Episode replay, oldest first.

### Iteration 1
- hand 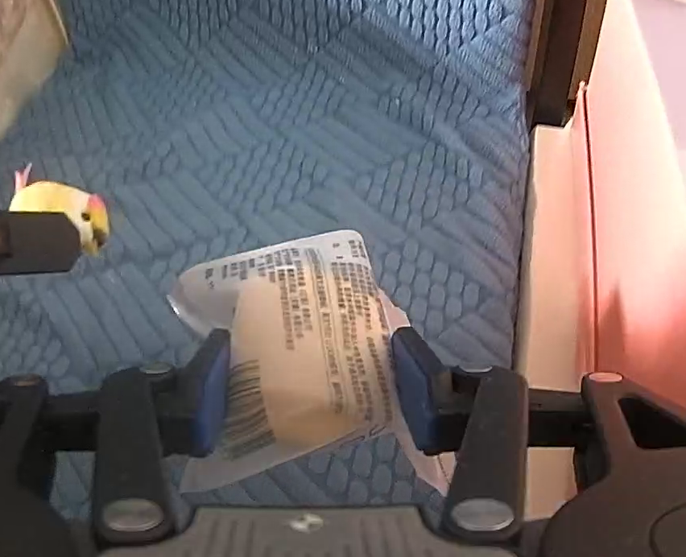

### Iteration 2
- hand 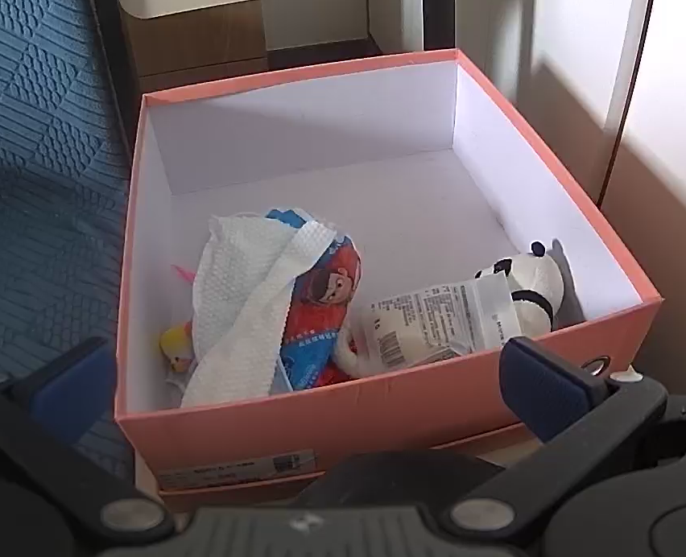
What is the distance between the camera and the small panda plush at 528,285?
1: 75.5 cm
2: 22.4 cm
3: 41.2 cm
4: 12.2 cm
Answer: 3
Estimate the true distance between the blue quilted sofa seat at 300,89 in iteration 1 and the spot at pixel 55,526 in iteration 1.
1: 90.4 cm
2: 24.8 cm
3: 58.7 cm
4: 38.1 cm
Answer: 4
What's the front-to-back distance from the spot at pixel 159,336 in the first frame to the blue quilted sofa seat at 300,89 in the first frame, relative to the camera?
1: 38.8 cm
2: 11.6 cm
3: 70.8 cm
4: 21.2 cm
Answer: 2
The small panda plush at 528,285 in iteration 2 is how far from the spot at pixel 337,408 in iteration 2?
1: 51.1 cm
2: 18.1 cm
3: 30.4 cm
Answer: 2
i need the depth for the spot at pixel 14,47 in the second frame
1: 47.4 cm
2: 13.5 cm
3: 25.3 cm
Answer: 1
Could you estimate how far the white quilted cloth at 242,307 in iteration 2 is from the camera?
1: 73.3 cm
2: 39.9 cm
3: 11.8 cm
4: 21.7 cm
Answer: 2
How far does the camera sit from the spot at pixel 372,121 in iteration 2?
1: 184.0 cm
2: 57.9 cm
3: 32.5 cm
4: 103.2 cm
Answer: 2
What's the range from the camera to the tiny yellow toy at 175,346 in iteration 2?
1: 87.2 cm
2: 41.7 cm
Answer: 2
